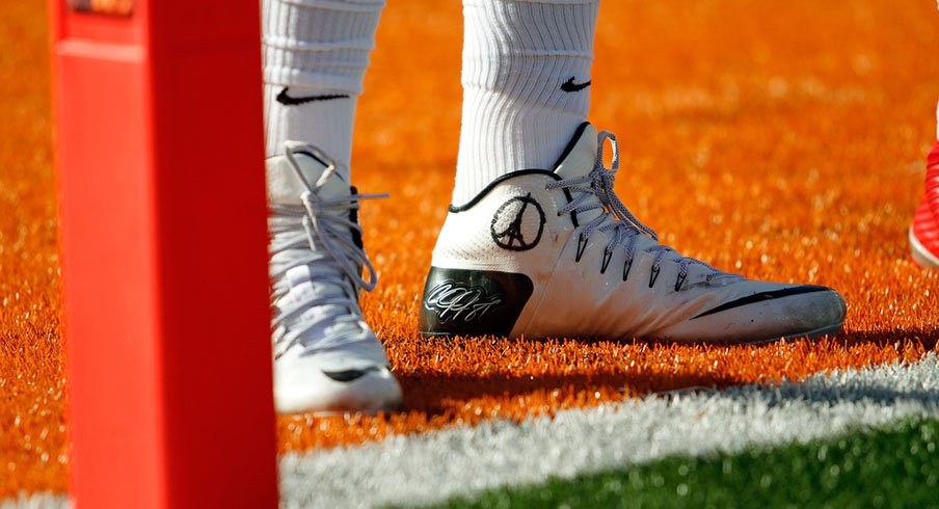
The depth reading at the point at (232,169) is 3 feet.
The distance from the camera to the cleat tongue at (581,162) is 4 feet.
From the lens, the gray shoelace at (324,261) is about 4 feet away.
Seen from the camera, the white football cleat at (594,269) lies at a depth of 4 feet.
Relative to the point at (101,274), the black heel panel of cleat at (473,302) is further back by 1 foot.
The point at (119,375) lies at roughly 3 feet from the camera.
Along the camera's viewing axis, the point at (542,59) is 4 feet out.
